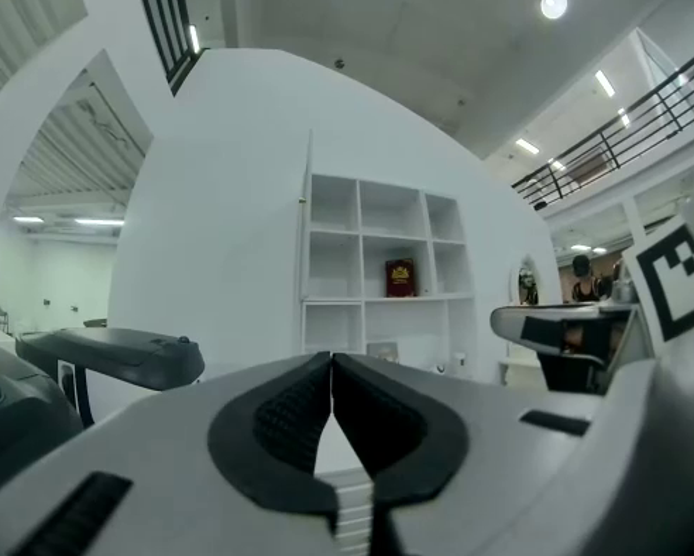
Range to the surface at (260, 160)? Approx. 47.7 in
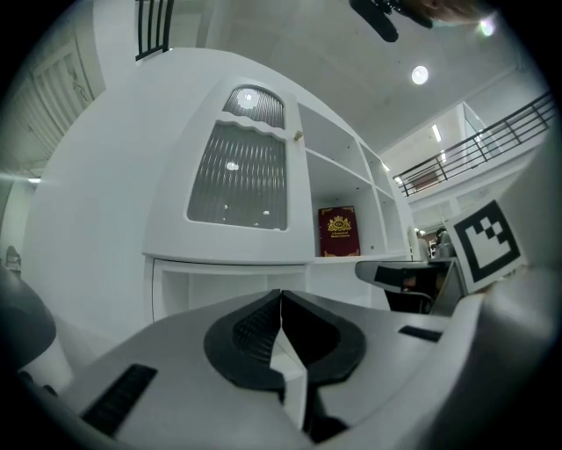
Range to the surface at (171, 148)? Approx. 7.5 in
